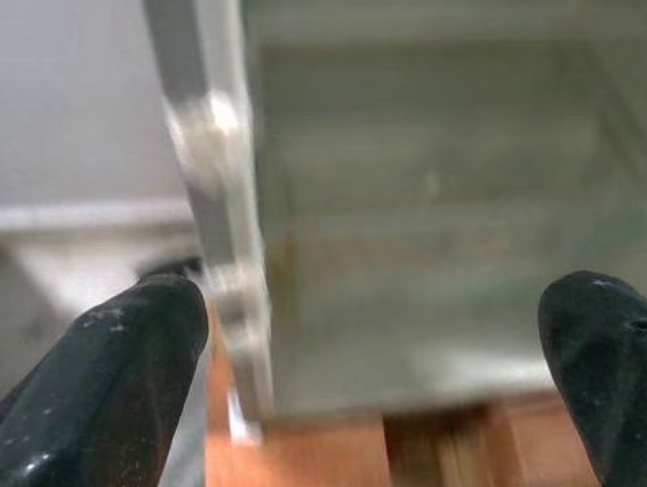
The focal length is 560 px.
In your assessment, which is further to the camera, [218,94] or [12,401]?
[218,94]

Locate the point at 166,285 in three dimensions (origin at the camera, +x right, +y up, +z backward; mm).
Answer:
(-26, -7, -91)

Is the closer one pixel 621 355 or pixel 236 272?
pixel 621 355

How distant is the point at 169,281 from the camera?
9.4 centimetres

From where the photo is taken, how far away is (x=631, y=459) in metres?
0.071

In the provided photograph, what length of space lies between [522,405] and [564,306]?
0.618m

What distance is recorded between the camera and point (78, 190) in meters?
0.879

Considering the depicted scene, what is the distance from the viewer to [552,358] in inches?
3.74

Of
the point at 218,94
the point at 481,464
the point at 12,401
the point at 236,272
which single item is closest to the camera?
the point at 12,401

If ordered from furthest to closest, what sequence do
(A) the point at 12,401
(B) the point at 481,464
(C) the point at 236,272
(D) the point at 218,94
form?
(B) the point at 481,464 > (C) the point at 236,272 > (D) the point at 218,94 > (A) the point at 12,401

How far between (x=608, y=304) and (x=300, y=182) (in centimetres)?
47.7

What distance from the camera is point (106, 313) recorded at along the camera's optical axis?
0.077 meters

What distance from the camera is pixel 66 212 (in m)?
0.905

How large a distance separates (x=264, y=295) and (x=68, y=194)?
24.50 inches

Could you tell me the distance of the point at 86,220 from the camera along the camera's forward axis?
36.16 inches

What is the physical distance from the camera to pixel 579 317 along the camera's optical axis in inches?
3.44

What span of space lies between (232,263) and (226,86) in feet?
0.403

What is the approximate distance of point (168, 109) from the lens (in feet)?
0.735

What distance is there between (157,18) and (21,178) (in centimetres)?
76.4

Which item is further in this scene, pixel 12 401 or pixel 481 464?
pixel 481 464

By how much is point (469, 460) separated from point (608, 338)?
2.559 feet

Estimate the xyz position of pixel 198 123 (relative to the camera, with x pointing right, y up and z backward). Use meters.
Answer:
(-0.051, 0.049, -0.231)

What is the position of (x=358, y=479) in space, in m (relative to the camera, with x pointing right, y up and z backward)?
(0.039, -0.261, -0.597)
